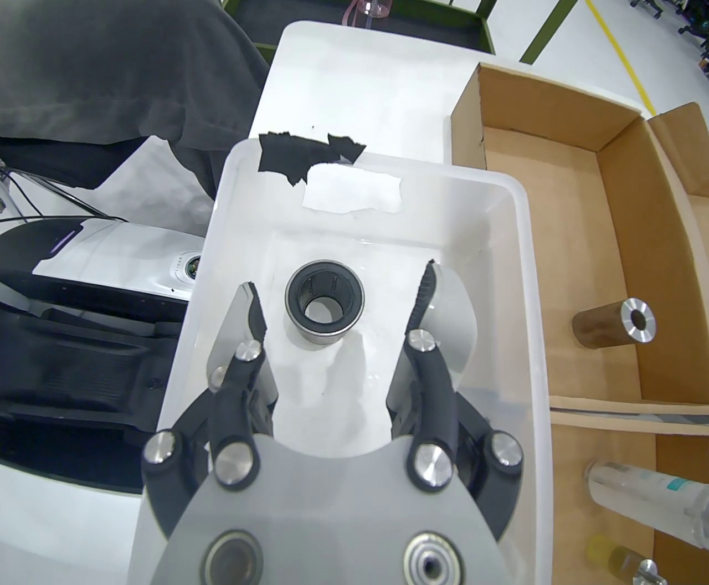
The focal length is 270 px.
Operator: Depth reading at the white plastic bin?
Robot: 0.162 metres
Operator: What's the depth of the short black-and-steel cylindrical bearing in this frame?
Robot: 0.169 metres
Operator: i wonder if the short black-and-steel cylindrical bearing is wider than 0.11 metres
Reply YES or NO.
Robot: NO
